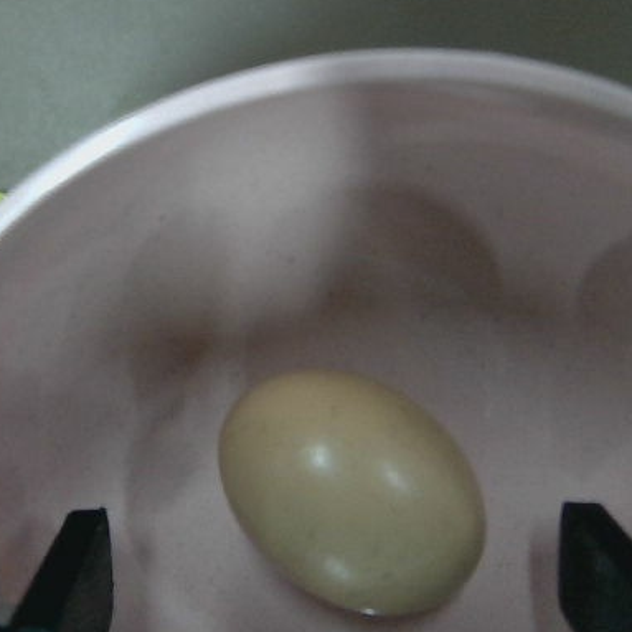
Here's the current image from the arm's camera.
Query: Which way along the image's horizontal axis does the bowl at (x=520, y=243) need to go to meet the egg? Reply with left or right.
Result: left
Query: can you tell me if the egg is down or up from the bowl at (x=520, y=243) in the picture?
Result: down
